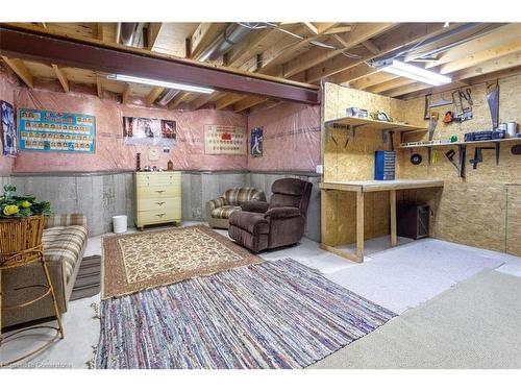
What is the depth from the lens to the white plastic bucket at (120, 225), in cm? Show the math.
Edges: (120, 214), (120, 233)
Real span across the line of sight ≈ 33.8 cm
Apparent span = 233 − 214 = 19 px
Focal length ≈ 260 px
Depth = focal length × real span / apparent span = 260 × 33.8 / 19 = 462.5 cm
